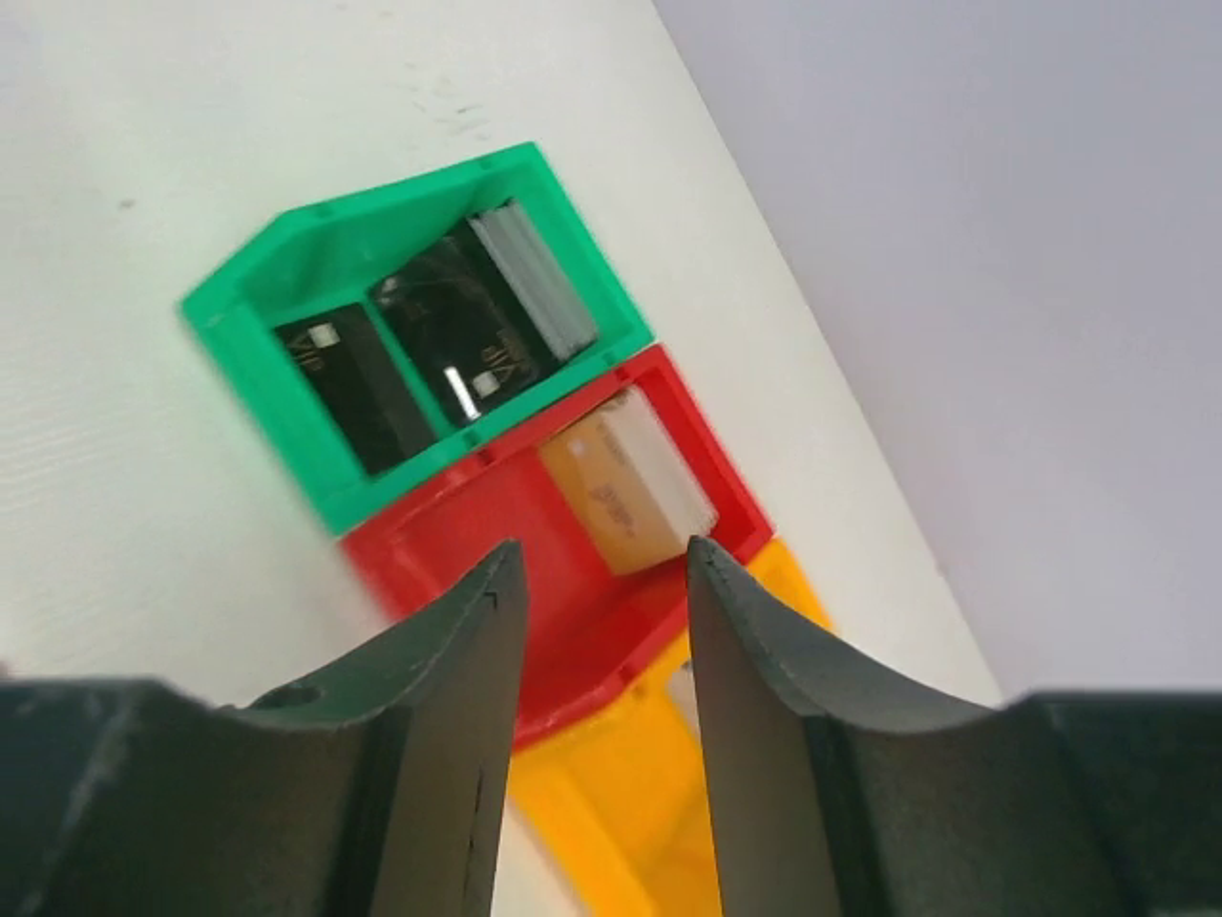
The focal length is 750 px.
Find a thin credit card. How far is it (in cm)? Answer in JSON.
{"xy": [447, 304], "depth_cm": 38.6}
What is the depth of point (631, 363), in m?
0.38
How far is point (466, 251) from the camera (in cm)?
38.6
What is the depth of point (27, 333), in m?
0.31
